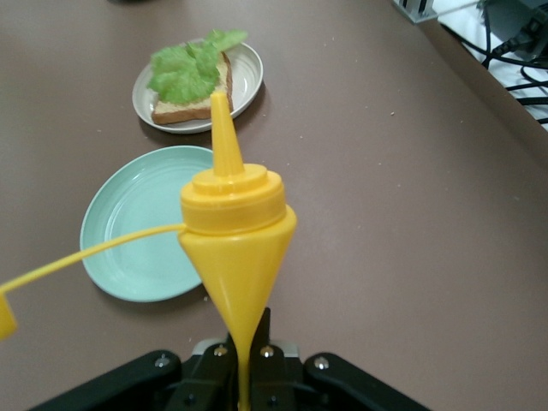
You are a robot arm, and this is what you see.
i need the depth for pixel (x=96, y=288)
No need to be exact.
374 mm.
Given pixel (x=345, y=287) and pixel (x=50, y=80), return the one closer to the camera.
Pixel (x=345, y=287).
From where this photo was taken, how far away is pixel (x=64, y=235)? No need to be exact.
417 mm.
